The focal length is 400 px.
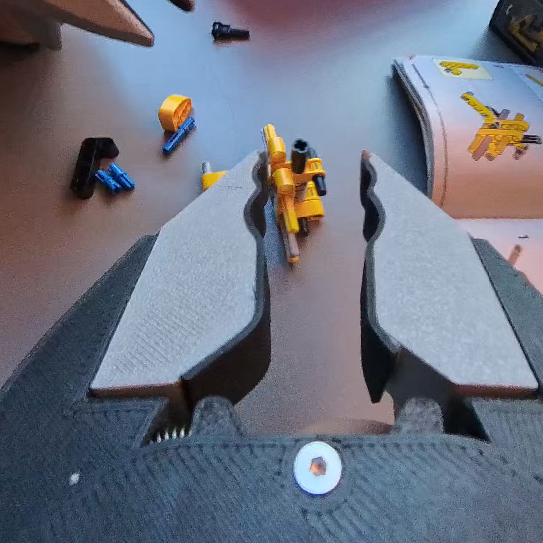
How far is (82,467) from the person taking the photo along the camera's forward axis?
6.3cm

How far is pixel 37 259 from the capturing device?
0.623 feet

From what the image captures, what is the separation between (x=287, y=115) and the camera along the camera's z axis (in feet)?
0.71

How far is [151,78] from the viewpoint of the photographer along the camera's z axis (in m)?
0.23

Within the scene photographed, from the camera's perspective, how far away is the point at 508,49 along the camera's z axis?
0.766ft

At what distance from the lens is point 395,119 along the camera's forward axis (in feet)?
0.70

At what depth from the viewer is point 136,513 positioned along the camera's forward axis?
0.06m

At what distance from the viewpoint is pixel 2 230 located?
0.20m

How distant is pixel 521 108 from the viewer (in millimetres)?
184
